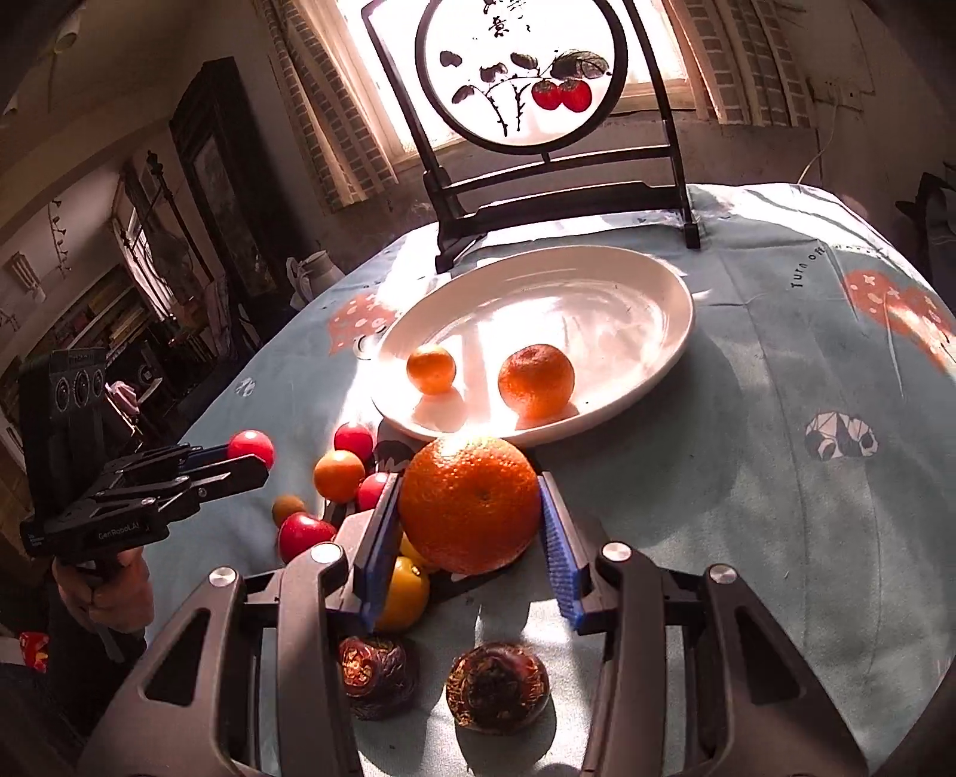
- Jaw opening for the orange @ 469,500 (inches)?
- 1.6 inches
